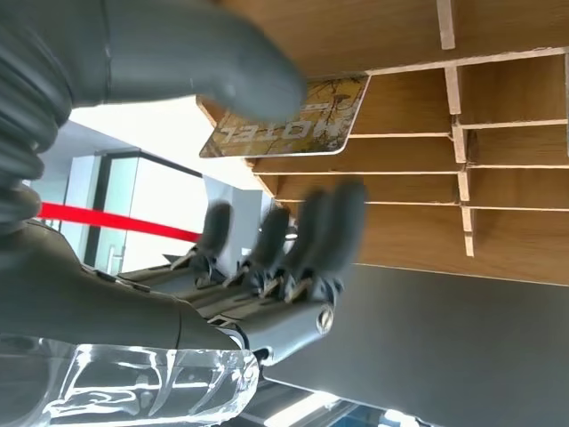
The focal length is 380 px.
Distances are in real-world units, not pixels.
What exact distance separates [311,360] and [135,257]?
11.638ft

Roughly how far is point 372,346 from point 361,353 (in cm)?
1.0

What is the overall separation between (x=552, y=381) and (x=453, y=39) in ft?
0.81

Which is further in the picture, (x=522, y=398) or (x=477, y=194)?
(x=522, y=398)

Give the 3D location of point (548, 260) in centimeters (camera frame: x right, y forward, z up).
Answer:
(14.0, 19.5, -2.5)

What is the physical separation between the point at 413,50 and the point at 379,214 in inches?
5.40

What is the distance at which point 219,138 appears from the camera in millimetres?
140

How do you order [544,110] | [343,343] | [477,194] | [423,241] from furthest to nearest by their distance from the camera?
1. [343,343]
2. [423,241]
3. [477,194]
4. [544,110]

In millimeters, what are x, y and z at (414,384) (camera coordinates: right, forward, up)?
(97, 277, -127)

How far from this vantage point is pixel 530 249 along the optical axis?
0.659 feet

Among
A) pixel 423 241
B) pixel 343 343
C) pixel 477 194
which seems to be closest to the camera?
pixel 477 194

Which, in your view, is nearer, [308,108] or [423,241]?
[308,108]

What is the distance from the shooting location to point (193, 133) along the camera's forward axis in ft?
1.59

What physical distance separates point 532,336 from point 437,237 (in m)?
0.12

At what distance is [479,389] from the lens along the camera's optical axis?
25.9 centimetres

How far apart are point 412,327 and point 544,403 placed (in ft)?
0.31

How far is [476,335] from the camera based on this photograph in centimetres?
27.5

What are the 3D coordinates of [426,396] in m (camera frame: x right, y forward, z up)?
(0.103, 0.270, -0.132)

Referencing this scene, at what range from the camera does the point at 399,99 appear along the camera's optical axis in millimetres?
157

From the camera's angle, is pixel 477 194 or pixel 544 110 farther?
pixel 477 194

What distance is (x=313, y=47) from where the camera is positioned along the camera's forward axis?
0.14m

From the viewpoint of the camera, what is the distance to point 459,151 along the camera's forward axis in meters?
0.15

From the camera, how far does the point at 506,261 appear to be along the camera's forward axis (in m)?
0.20
